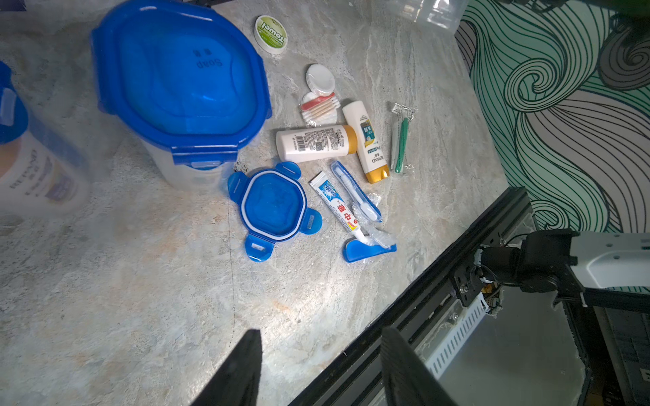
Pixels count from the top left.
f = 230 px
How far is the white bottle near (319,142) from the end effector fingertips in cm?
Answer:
25.7 cm
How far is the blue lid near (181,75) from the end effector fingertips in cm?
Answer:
14.4 cm
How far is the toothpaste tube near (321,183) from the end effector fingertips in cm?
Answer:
24.1 cm
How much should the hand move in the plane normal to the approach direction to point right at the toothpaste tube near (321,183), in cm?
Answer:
right by 0.3 cm and down by 3.0 cm
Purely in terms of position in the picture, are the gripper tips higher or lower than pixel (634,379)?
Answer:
higher
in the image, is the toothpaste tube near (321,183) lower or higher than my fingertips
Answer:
higher
